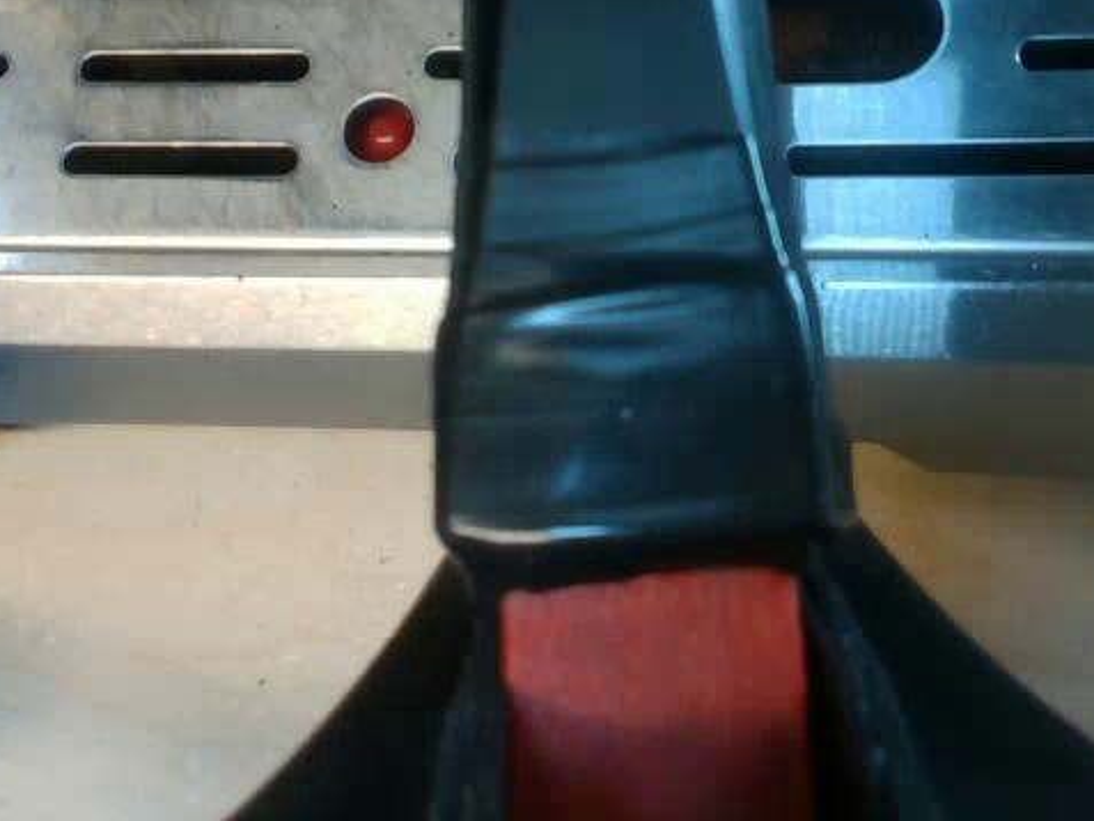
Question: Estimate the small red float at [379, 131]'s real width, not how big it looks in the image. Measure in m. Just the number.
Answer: 0.011

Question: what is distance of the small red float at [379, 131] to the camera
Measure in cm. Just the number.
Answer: 21.2

